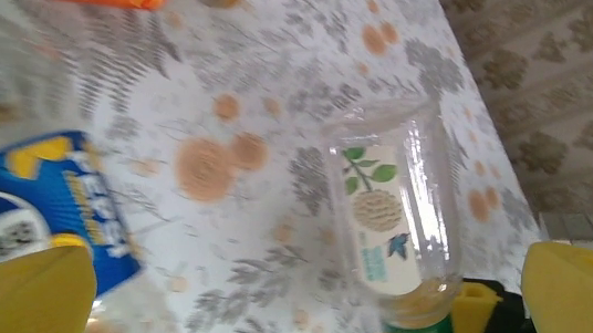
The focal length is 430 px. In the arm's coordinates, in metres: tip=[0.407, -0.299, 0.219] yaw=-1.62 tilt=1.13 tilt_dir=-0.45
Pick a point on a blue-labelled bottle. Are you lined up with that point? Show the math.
Blue-labelled bottle: at (63, 200)
Going straight down, the gripper lands at: (74, 321)
Gap right in the picture ≈ -0.029 m
Gap up in the picture ≈ 0.046 m
Picture right, in the arm's axes = (cos(yaw), sin(yaw)) = (cos(-1.62), sin(-1.62)) = (-0.049, -0.999)
Picture up, in the arm's axes = (-sin(yaw), cos(yaw)) = (0.999, -0.049)
Move = gap right · picture right + gap up · picture up = -0.029 · (-0.049, -0.999) + 0.046 · (0.999, -0.049) = (0.047, 0.027) m
Target = tip + move = (0.407, -0.299) + (0.047, 0.027) = (0.454, -0.272) m
Length of the move = √(0.047² + 0.027²) = 0.054 m
Lined up (within 0.02 m)? 0.054 ≥ 0.02, so no
